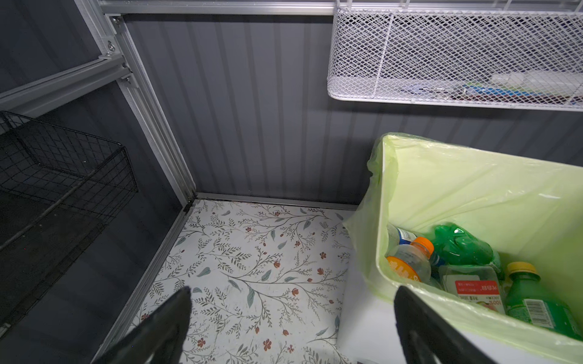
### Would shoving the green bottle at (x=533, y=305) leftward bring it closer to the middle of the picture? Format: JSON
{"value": "yes"}

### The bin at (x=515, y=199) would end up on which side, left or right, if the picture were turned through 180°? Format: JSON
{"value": "left"}

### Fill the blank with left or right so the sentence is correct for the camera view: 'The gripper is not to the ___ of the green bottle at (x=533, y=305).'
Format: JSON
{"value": "right"}

